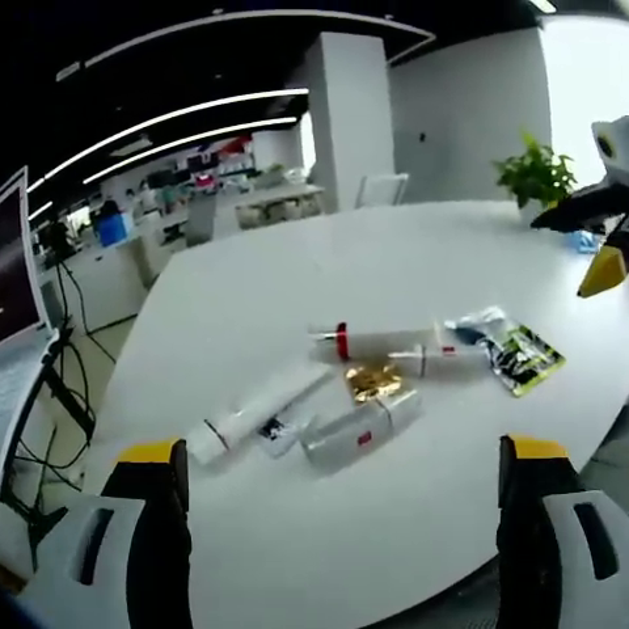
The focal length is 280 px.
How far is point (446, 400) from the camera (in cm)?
27.5
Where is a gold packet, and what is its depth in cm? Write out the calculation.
Position in the image: (368, 380)
Endpoints: (349, 387), (398, 373)
Size in pixels = √((398 - 349)² + (387 - 373)²) = 51 px
Physical size ≈ 6.0 cm
Depth = focal length · physical size / size in pixels = 280 · 6.0 / 51 = 32.9 cm
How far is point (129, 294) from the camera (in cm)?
205.1
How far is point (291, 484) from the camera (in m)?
0.216
